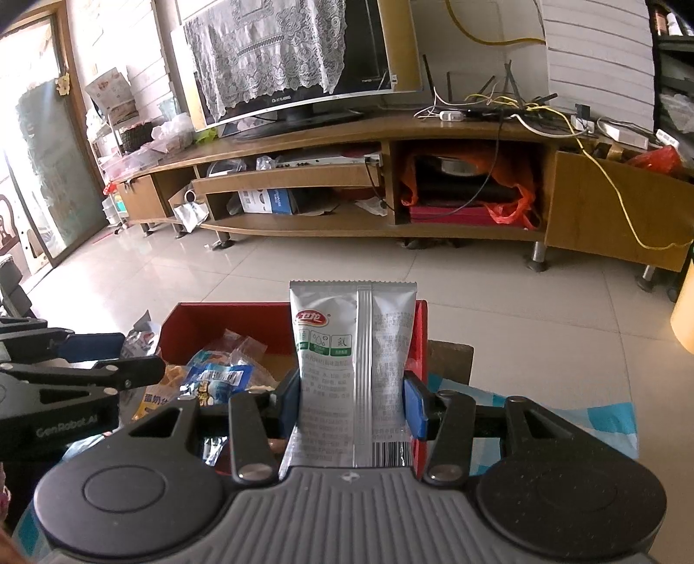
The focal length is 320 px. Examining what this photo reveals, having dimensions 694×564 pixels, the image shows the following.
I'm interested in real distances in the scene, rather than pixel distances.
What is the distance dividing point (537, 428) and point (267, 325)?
0.975ft

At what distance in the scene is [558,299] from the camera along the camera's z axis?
2.306 feet

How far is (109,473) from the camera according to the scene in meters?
0.044

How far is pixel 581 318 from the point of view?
2.106 ft

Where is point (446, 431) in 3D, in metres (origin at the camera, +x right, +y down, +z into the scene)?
(0.024, 0.032, 0.073)

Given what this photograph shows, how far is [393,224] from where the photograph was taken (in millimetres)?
852

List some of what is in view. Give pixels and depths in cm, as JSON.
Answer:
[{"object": "red logo", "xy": [312, 318], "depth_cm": 15.4}, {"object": "blue packet", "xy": [221, 378], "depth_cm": 24.2}]

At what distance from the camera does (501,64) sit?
0.727 m

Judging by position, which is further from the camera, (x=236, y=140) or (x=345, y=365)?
(x=236, y=140)

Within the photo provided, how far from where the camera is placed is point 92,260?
1.579 m

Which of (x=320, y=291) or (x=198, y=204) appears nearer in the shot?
(x=320, y=291)

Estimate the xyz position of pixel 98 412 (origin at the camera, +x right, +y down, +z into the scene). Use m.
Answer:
(-0.106, 0.047, 0.100)

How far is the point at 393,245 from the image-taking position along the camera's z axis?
3.271ft

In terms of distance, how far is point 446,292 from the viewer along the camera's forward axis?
0.801m

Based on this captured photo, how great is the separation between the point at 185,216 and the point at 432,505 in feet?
4.480

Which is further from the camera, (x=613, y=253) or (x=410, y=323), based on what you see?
(x=613, y=253)

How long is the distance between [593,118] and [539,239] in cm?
41.6

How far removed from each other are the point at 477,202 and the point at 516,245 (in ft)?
0.817
